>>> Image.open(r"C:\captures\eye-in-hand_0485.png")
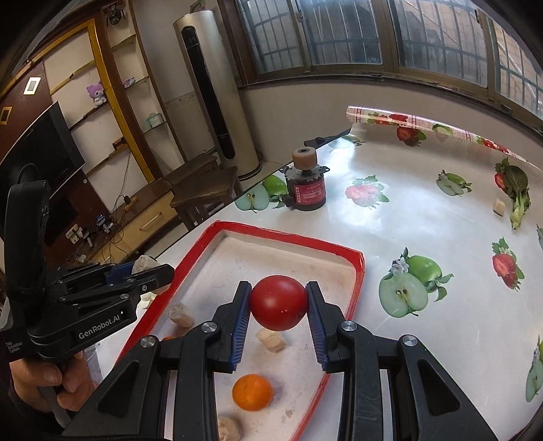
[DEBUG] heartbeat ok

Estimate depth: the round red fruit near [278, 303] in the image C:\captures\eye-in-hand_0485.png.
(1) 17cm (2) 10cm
2

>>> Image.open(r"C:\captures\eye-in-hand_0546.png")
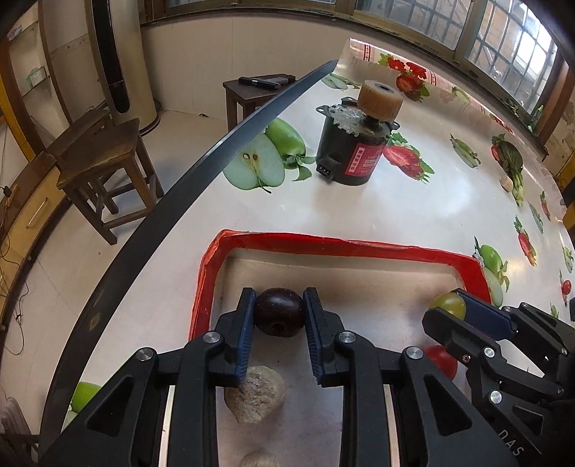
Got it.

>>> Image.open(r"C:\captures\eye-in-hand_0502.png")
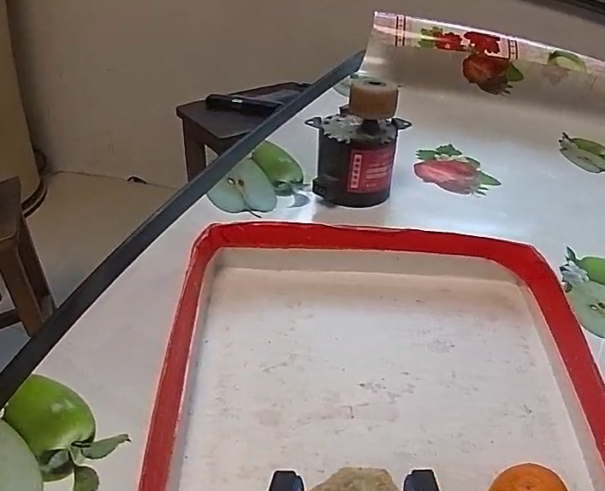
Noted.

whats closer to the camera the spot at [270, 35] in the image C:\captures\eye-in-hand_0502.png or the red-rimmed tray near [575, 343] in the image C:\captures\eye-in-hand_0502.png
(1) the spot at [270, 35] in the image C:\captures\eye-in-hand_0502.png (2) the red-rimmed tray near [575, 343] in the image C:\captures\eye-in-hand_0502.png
2

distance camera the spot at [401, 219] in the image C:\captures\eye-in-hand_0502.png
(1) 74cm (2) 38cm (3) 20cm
2

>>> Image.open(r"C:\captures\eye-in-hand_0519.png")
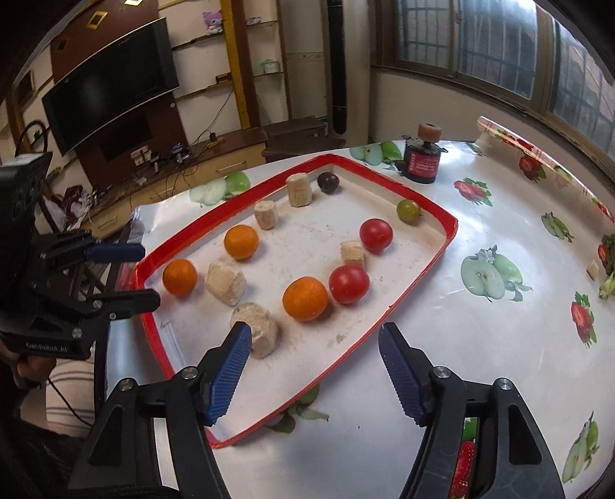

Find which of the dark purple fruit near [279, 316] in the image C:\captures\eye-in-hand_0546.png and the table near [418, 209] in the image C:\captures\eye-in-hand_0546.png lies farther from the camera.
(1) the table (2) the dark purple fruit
1

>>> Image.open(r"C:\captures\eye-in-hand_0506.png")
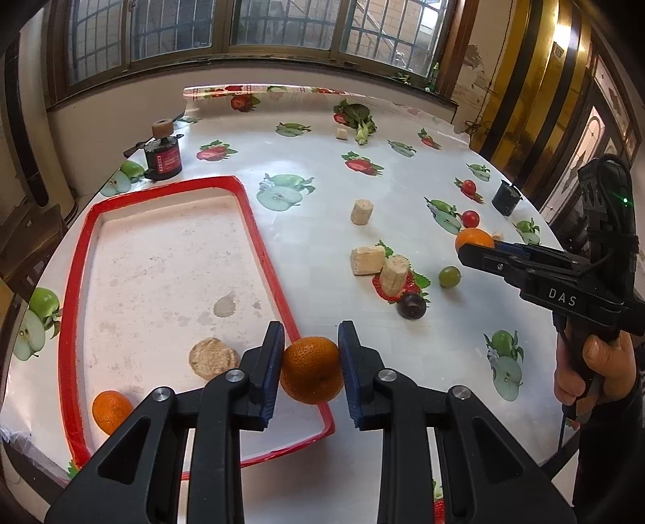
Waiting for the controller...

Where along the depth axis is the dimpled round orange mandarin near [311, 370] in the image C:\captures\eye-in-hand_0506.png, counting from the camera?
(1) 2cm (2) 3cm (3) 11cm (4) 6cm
3

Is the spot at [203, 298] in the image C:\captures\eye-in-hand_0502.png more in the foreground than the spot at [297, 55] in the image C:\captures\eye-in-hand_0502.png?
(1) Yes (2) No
1

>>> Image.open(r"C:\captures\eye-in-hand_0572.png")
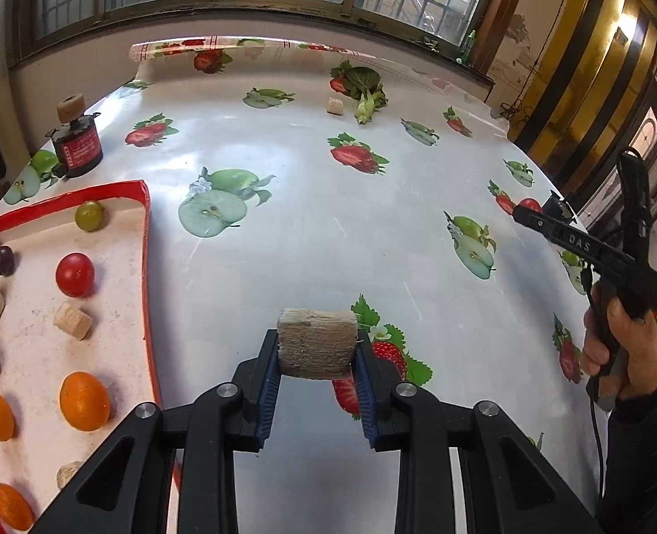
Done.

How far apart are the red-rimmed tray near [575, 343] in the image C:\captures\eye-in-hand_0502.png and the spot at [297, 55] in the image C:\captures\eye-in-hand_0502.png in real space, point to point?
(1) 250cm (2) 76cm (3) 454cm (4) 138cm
4

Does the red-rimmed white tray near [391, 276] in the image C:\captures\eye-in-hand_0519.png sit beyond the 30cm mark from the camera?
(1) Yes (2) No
2

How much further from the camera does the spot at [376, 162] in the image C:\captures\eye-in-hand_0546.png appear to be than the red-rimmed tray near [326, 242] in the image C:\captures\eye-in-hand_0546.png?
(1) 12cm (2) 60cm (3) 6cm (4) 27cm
3

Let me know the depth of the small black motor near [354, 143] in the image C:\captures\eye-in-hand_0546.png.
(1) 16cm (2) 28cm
1

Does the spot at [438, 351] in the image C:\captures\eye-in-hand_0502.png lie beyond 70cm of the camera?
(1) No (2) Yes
1

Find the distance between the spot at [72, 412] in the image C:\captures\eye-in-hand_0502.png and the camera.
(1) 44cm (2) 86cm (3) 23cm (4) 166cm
3

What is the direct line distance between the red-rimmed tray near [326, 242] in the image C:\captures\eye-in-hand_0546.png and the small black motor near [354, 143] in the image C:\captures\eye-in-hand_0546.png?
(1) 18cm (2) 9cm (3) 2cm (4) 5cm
2

